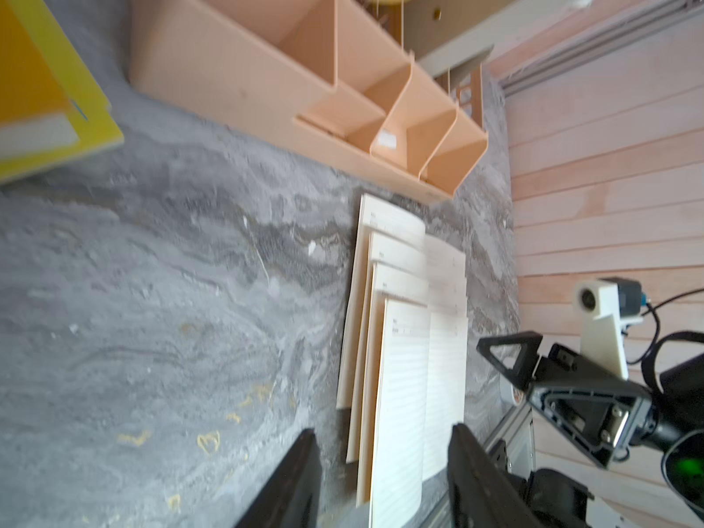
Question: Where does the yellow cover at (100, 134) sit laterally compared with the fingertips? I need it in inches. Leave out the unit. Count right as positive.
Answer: -5.6

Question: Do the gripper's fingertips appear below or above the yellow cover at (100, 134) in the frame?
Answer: below

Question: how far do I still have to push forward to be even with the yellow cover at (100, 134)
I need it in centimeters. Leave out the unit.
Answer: 9.7

